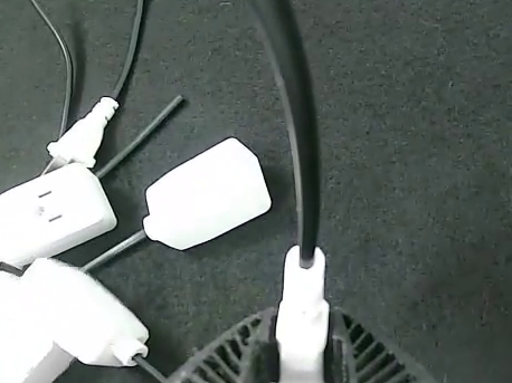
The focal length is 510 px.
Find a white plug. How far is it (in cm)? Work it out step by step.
Location: (55, 211)
Endpoints: (25, 184), (56, 254)
Size in the image = √((56 - 25)² + (254 - 184)²) = 77 px
Physical size ≈ 3.4 cm
Distance = focal length · physical size / size in the image = 510 · 3.4 / 77 = 22.5 cm
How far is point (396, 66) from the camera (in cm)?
22.6
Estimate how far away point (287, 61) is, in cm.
7.7
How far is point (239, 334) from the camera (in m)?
0.122
